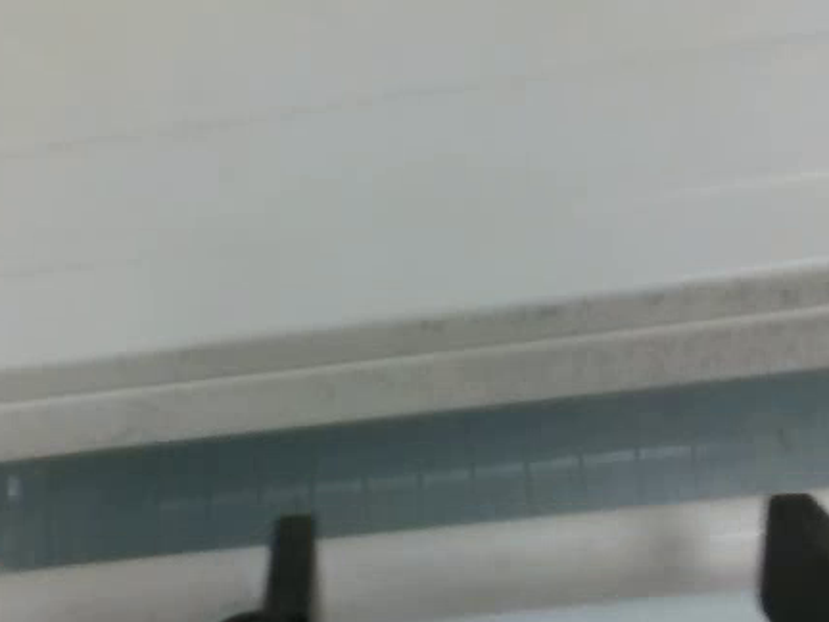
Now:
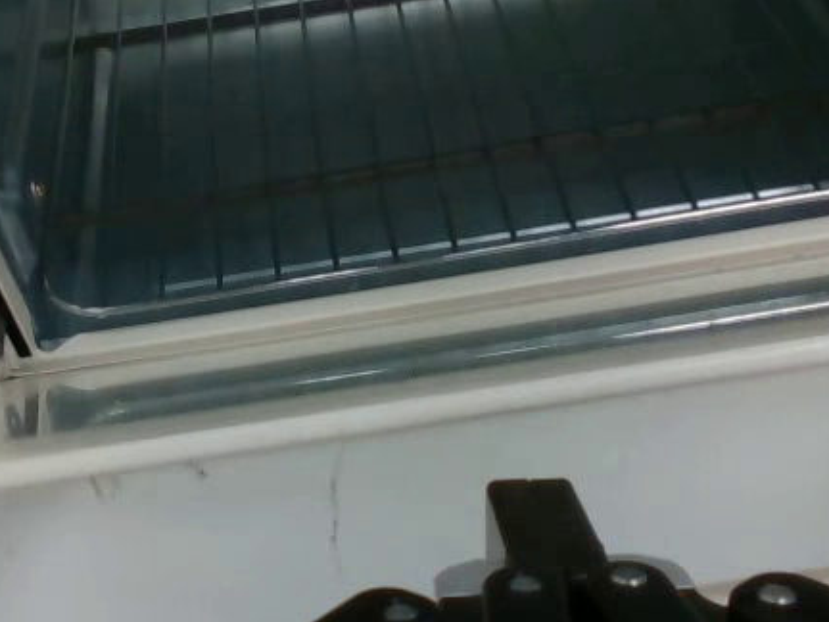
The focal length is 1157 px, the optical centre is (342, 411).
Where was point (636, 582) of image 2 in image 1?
on the gripper
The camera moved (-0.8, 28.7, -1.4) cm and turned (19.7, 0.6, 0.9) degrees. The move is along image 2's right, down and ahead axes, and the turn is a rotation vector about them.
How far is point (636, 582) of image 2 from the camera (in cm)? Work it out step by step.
Match in image 1: it moves with the camera, so can't triangulate
Depth: about 14.7 cm
